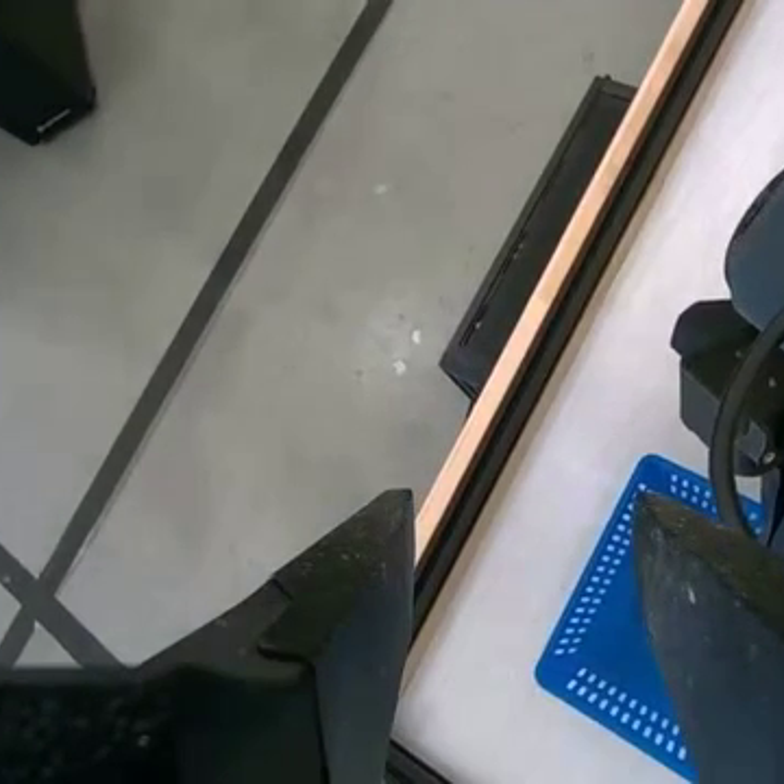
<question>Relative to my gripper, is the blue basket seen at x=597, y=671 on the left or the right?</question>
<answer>Right, I think.</answer>
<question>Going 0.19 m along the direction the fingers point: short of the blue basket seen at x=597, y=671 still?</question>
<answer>Yes.</answer>
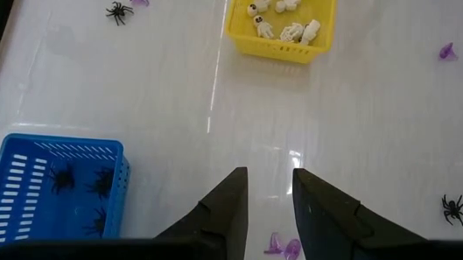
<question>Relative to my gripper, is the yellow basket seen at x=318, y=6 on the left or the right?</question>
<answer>Right, I think.</answer>
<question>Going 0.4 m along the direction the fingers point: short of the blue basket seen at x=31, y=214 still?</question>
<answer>No.</answer>
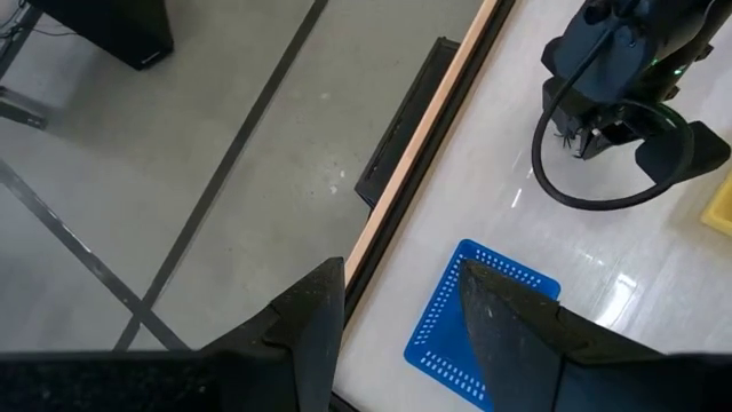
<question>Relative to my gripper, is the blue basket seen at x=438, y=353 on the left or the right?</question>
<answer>Right, I think.</answer>
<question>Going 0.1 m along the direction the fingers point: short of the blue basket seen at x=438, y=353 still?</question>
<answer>Yes.</answer>
